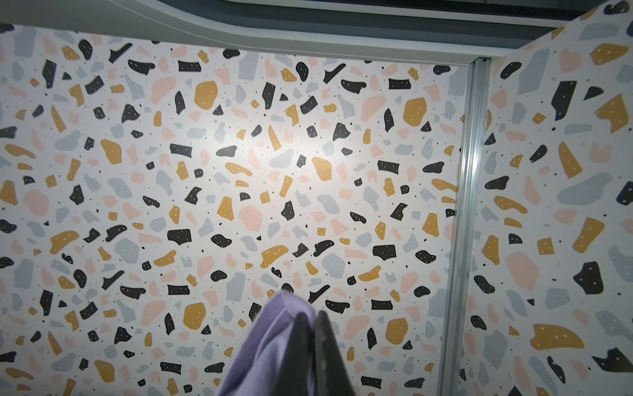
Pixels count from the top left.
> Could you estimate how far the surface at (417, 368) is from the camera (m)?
Close to 0.550 m.
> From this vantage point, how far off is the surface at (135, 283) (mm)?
About 536 mm.
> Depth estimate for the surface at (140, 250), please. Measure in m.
That's 0.533 m.
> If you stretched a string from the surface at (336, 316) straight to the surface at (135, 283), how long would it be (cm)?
Just about 49.4 cm.
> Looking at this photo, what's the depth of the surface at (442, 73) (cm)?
Approximately 52.2 cm.
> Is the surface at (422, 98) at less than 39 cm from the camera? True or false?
False
